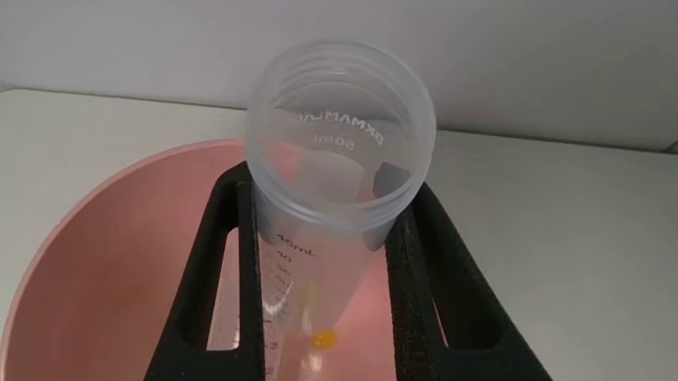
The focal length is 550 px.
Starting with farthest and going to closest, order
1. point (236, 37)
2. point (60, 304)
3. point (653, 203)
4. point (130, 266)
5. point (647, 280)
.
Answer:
1. point (653, 203)
2. point (647, 280)
3. point (236, 37)
4. point (130, 266)
5. point (60, 304)

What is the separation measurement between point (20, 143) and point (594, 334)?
0.992 feet

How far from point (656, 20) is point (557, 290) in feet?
0.41

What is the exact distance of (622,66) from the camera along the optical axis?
0.860 ft

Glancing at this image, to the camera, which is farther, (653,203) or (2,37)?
(653,203)

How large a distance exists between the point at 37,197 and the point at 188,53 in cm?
10.7

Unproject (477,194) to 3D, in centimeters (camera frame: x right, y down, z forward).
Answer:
(7.0, 0.2, 29.3)

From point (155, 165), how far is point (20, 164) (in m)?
0.12

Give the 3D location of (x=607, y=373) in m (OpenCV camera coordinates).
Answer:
(0.119, 0.082, 0.260)

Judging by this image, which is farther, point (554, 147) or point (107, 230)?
point (554, 147)

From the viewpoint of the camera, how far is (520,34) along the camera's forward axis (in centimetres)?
24.6

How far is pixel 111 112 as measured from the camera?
0.955 ft

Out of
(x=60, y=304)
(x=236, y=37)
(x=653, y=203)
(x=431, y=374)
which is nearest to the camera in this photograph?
(x=431, y=374)

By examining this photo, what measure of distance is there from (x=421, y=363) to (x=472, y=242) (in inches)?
8.05

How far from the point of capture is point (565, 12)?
233 mm

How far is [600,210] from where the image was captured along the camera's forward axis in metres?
0.30

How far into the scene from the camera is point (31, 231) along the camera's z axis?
0.26 m

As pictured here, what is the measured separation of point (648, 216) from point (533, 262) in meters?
0.07

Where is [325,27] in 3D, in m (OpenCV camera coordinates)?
(-0.007, -0.072, 0.244)

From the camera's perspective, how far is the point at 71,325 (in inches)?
7.59

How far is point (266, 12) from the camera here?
237 millimetres

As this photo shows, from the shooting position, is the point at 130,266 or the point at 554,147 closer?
the point at 130,266

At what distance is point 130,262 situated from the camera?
21.7 cm
